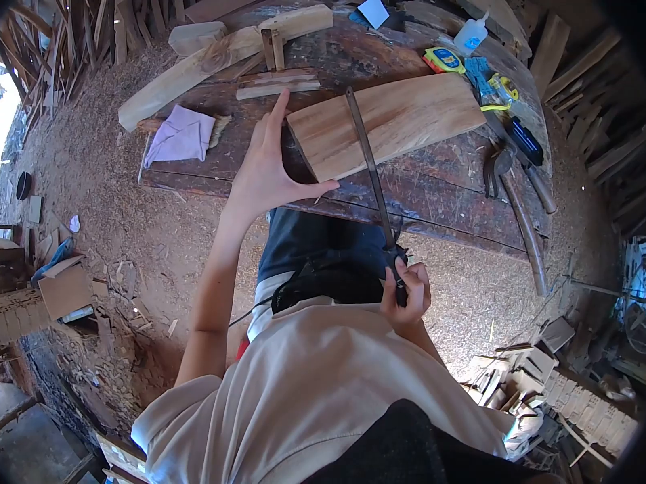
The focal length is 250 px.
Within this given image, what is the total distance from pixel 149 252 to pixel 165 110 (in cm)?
110.1

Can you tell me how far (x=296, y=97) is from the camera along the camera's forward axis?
321 millimetres

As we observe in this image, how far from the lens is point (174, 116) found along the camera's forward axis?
280mm

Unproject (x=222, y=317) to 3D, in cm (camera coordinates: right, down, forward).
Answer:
(-15.5, 11.8, 35.0)

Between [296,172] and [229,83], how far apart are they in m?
0.190

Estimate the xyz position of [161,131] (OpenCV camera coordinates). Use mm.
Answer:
(-235, -166, 282)

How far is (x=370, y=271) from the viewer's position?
18.35 inches

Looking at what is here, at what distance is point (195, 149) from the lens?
284mm

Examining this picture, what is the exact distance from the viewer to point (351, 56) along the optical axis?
32.5cm

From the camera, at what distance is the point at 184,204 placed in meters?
1.135

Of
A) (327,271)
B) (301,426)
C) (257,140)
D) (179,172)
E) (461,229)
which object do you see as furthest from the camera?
(327,271)

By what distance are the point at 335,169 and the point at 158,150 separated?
0.256 metres

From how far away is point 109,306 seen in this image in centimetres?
108.9

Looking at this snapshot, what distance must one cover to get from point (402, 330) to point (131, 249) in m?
1.406

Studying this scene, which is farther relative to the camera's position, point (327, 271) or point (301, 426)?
point (327, 271)

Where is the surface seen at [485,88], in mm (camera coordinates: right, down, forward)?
(338, -311, 350)

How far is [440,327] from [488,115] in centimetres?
125.3

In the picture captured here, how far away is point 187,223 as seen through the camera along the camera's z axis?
1.133m

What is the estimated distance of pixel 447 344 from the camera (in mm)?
1302

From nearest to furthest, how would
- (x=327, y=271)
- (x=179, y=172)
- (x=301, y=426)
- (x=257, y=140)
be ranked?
(x=301, y=426) → (x=257, y=140) → (x=179, y=172) → (x=327, y=271)

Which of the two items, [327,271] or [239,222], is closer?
[239,222]

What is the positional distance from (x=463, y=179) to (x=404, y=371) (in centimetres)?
30.3
